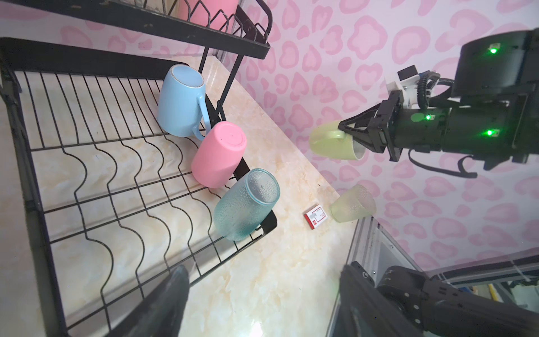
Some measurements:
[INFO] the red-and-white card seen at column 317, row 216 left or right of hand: right
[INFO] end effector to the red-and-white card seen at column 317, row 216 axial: 32.2 cm
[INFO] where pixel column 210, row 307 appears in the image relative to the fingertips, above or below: below
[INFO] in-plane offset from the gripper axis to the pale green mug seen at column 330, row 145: right: 13.5 cm, down: 4.4 cm
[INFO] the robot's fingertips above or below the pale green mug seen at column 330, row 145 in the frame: below
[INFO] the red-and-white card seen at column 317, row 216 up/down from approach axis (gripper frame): down: 23.8 cm
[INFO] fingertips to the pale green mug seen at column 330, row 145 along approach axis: 29.5 cm
